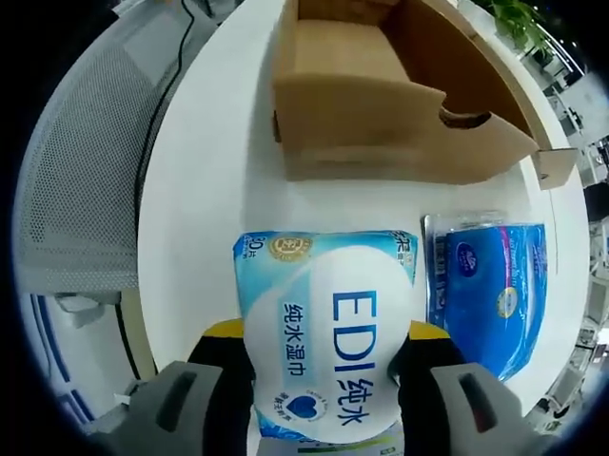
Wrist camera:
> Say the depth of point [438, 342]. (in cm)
6.9 cm.
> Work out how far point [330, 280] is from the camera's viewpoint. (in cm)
7.7 cm.
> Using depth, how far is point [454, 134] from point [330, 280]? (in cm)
8.9 cm.
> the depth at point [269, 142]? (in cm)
14.1 cm.
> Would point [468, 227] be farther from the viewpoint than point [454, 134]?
Yes.
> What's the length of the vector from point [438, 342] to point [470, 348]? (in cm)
5.5 cm.
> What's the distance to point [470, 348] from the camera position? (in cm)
8.6 cm.
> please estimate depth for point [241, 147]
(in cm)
14.0 cm.
